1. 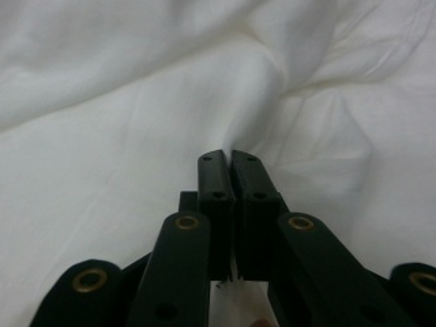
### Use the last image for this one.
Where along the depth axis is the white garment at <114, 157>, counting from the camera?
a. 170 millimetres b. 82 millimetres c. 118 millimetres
a

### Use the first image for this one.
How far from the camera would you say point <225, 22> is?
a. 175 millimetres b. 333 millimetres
a

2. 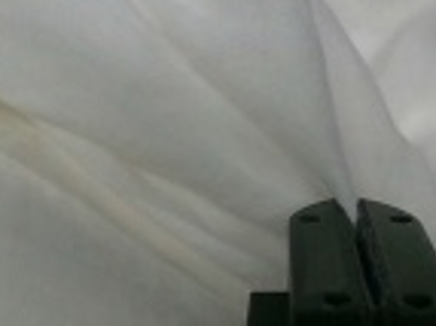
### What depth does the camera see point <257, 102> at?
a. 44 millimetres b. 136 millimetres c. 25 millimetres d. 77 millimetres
b

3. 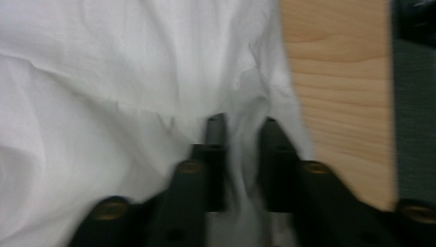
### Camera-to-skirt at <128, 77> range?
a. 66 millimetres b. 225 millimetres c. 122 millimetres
c

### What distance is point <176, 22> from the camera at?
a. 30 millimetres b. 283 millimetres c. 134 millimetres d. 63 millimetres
c

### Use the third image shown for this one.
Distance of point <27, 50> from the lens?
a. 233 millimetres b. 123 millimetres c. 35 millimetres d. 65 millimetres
b

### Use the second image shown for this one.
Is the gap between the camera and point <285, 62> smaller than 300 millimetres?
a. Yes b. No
a

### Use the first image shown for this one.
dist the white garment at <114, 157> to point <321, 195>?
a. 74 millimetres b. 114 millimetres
b

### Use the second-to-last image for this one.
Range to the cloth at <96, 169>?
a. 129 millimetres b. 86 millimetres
a

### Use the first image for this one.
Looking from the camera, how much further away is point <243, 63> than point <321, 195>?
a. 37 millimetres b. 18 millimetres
a

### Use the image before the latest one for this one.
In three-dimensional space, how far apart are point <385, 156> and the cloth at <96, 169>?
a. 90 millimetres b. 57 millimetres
b

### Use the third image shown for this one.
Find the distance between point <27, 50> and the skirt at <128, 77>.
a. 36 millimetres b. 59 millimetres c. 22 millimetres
b

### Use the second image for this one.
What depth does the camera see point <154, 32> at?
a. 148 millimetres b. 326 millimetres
a

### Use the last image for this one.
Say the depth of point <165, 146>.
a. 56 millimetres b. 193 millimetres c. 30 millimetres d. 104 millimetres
d

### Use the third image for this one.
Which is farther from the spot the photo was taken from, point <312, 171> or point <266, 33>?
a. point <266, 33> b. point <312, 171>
a

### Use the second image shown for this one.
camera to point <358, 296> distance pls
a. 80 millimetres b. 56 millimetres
a

